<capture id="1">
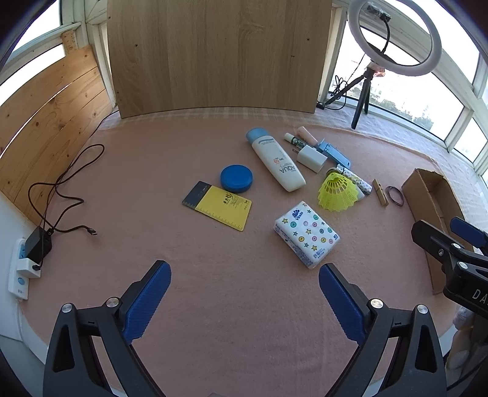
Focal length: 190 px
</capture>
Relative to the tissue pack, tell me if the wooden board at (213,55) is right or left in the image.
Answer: Left
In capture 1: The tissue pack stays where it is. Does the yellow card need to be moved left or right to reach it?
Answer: Right
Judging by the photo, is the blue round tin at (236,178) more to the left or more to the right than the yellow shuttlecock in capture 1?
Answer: Left
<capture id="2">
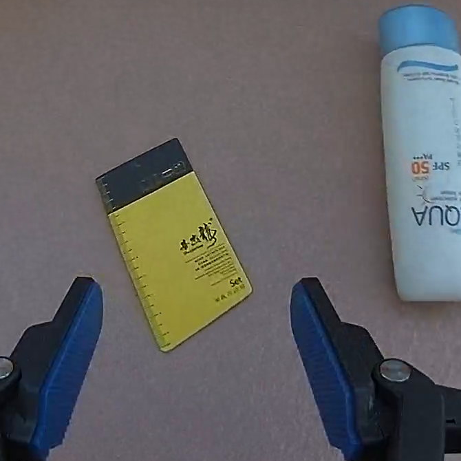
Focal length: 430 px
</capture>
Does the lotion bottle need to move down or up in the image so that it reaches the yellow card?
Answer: Down
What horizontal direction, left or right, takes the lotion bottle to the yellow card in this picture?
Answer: Left
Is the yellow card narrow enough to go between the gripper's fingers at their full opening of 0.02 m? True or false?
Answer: False
